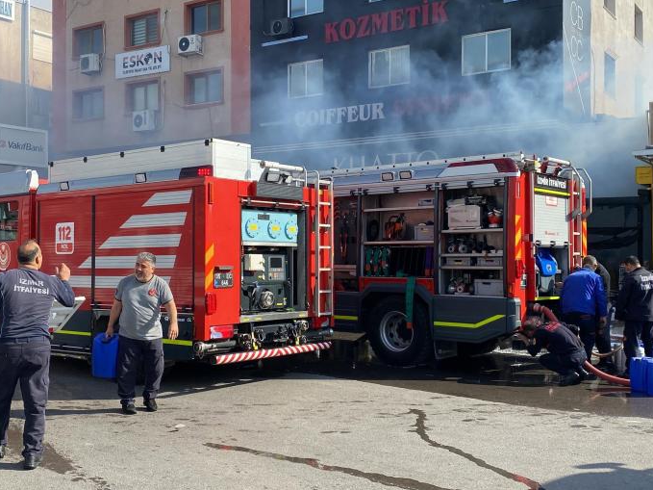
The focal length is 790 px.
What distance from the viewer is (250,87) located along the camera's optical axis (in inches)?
1006

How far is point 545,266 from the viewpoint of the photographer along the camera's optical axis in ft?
36.2

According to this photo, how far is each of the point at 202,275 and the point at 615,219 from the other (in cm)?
1194

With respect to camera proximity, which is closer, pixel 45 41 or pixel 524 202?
pixel 524 202

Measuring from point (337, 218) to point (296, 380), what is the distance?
344 cm

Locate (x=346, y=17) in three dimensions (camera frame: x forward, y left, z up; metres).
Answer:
(23.45, -0.60, 6.72)

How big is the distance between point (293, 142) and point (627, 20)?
1057 cm

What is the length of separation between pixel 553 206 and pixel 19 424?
753 cm

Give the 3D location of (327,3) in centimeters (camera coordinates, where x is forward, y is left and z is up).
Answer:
(2385, -3, 728)

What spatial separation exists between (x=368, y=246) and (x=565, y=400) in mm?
4261

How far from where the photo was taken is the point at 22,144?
108 feet

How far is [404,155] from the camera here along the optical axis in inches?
873

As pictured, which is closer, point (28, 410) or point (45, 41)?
point (28, 410)

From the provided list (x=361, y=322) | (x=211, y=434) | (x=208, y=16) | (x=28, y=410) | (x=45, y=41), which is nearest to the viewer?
(x=28, y=410)

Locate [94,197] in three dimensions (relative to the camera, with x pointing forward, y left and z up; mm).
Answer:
(10173, 2996, 609)

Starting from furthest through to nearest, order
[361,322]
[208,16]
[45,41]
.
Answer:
[45,41], [208,16], [361,322]

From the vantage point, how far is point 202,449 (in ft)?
21.4

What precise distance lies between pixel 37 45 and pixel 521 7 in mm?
27970

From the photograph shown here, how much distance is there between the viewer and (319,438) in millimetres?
6903

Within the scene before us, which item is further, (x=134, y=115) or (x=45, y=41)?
(x=45, y=41)

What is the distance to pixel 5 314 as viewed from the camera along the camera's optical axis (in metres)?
5.95

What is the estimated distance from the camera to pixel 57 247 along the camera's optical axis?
10609 mm

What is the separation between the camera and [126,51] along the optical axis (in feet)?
93.9
